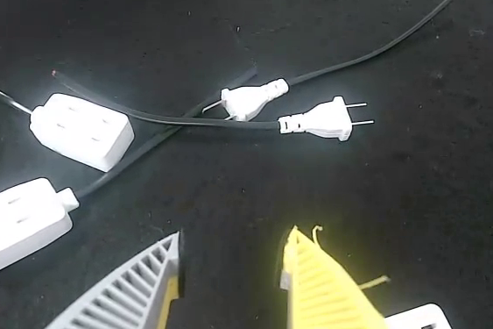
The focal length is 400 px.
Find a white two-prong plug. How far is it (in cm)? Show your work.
Location: (242, 102)
Endpoints: (243, 87), (249, 119)
Span in the image = √((249 − 243)² + (119 − 87)²) = 33 px
Physical span ≈ 2.0 cm
Depth = focal length × physical span ÷ span in the image = 400 × 2.0 ÷ 33 = 24.2 cm
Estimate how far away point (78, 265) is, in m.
0.20
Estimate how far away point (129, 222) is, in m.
0.21
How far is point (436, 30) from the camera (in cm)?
26.6
